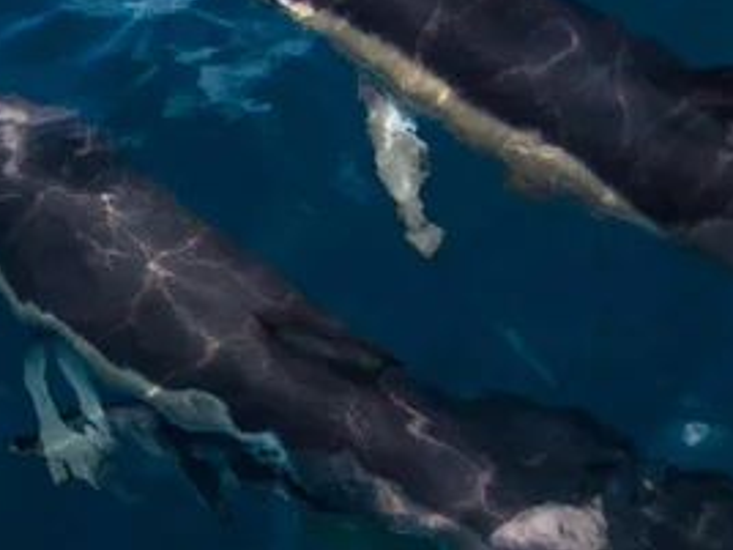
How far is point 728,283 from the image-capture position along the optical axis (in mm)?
10666

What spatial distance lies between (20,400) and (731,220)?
5.30m

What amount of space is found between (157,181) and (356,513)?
11.4 ft

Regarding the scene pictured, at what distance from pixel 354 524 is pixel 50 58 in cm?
553

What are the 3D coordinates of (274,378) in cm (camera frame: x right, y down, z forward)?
(-59, 68, 982)

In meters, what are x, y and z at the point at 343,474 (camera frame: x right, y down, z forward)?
(-0.15, 1.28, 9.64)

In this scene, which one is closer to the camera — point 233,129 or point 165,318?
point 165,318

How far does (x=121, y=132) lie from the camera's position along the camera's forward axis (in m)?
12.4

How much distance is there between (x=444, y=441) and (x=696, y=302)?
2.35 metres

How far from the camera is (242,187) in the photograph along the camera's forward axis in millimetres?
12006

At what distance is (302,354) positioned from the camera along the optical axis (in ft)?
32.3

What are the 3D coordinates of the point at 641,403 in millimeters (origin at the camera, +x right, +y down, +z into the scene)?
(1941, 911, 10400)

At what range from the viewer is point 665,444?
10.2m

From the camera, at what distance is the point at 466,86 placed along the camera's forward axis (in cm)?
1095

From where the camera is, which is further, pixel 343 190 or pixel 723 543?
pixel 343 190

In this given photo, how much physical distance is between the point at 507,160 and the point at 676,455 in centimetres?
253

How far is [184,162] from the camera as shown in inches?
479

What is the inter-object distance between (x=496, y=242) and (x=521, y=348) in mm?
972

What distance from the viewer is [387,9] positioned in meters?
11.4

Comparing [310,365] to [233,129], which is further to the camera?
[233,129]

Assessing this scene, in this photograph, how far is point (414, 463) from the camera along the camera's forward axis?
9582 mm
